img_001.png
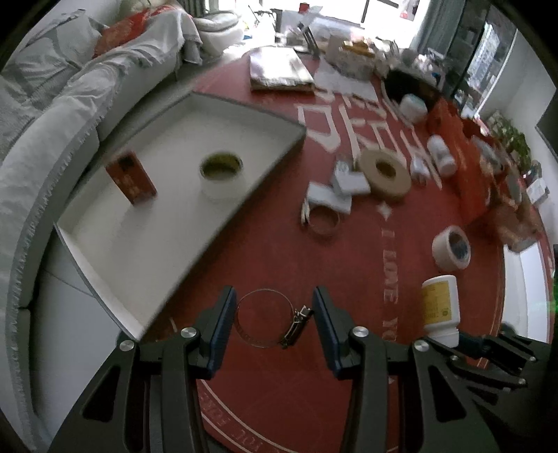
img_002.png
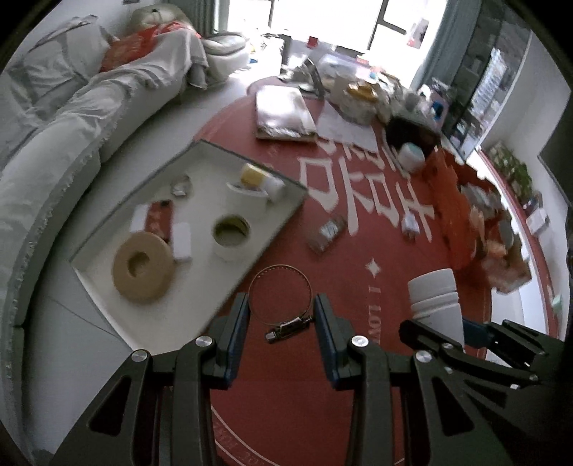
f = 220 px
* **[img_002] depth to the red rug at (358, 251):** 29.4 centimetres
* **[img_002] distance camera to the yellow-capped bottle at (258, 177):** 29.0 centimetres
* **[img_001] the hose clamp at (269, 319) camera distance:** 17.6 centimetres
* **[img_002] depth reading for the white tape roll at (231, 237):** 27.1 centimetres
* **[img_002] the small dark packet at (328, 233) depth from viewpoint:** 28.8 centimetres
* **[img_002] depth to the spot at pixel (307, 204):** 32.4 centimetres
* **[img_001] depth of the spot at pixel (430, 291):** 14.1 centimetres
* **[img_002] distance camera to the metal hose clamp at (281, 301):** 24.4 centimetres
